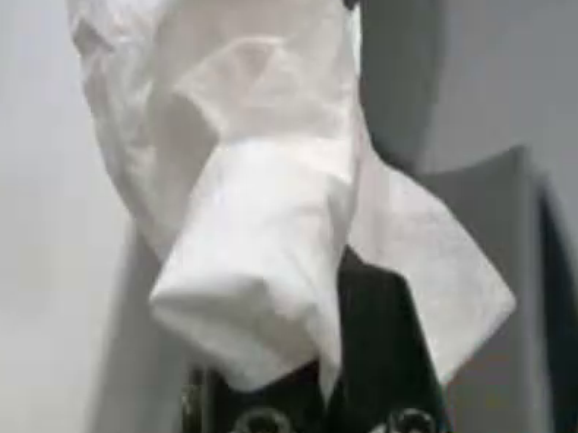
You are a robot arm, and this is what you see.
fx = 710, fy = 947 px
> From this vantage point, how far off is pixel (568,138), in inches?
119.9 inches from the camera.
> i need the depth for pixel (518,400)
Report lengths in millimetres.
1676 millimetres from the camera.
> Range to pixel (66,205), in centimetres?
Roughly 94.6 centimetres.
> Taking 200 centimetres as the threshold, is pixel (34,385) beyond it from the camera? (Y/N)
N.
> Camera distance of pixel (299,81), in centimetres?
I'd say 12.1 centimetres.
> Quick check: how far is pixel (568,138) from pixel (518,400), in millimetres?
I get 1600 millimetres.
